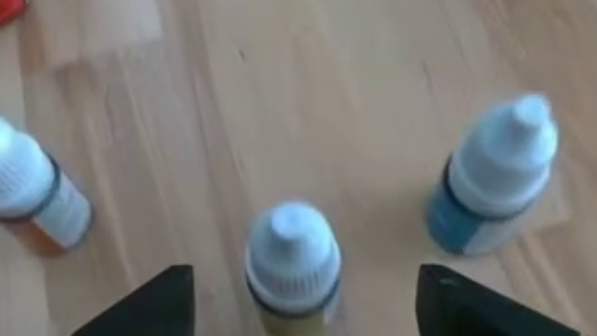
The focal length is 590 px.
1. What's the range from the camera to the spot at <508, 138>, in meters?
0.105 meters
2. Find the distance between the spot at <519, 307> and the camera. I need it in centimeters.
8.7 centimeters
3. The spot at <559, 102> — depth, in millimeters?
159 millimeters
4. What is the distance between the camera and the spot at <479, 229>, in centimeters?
12.6 centimeters
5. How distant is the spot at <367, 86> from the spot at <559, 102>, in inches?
2.0 inches
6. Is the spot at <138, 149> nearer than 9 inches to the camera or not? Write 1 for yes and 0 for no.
1
